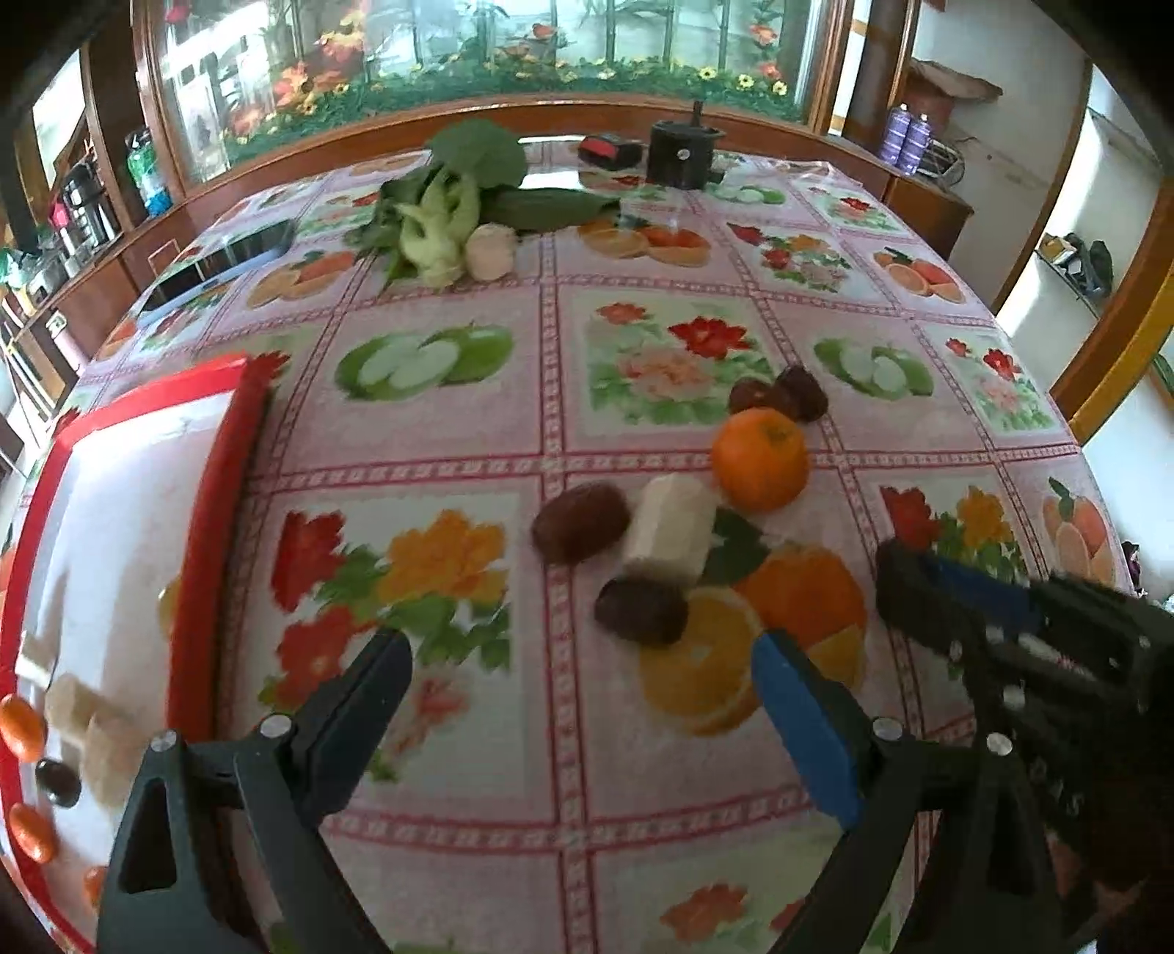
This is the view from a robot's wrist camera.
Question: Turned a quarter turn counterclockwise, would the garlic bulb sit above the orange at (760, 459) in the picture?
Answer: no

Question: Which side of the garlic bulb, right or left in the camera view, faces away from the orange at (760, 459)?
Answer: left

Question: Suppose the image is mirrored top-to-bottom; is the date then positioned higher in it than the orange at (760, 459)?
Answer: yes

